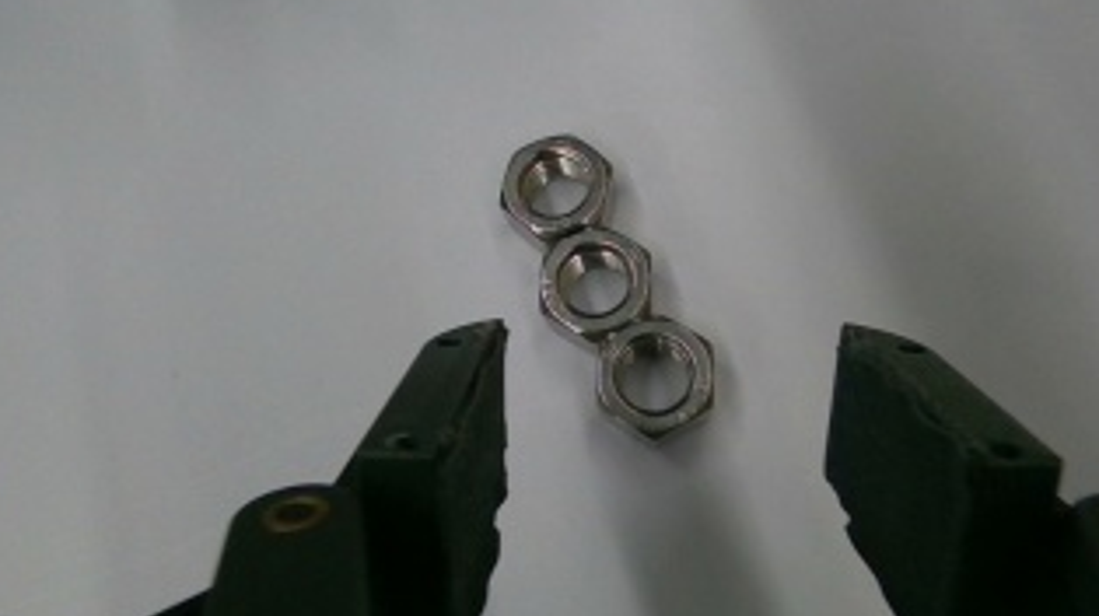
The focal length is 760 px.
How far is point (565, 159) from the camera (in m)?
0.156
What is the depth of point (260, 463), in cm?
14.8
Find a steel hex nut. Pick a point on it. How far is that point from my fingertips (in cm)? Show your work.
Where the fingertips would meet: at (653, 380), depth ≈ 11.2 cm
Steel hex nut: at (593, 250), depth ≈ 14.8 cm
Forward = object depth - fingertip depth = 14.8 - 11.2 = 3.6 cm
Right of the fingertips ≈ -0.9 cm
Down from the fingertips ≈ -2.3 cm
Straight-line distance = √(forward² + right² + down²) = √(3.6² + (-0.9)² + (-2.3)²) = 4.4 cm
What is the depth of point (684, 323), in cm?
14.8
